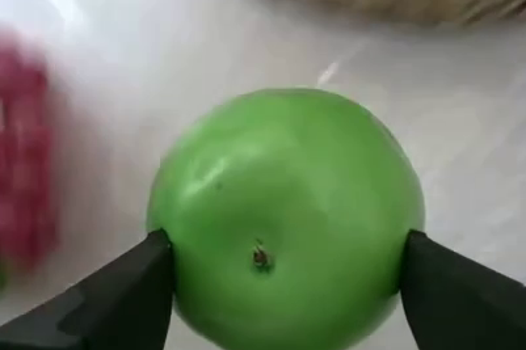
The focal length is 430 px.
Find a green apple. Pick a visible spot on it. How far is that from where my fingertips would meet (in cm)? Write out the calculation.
Where the fingertips would meet: at (287, 251), depth ≈ 11.0 cm
Green apple: at (282, 226), depth ≈ 9.3 cm
Ahead = object depth - fingertip depth = 9.3 - 11.0 = -1.7 cm
Right of the fingertips ≈ -0.2 cm
Down from the fingertips ≈ -0.8 cm
Straight-line distance = √(ahead² + right² + down²) = √((-1.7)² + (-0.2)² + (-0.8)²) = 1.9 cm
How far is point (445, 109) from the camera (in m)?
0.23
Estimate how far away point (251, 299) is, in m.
0.10
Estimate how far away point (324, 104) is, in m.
0.10
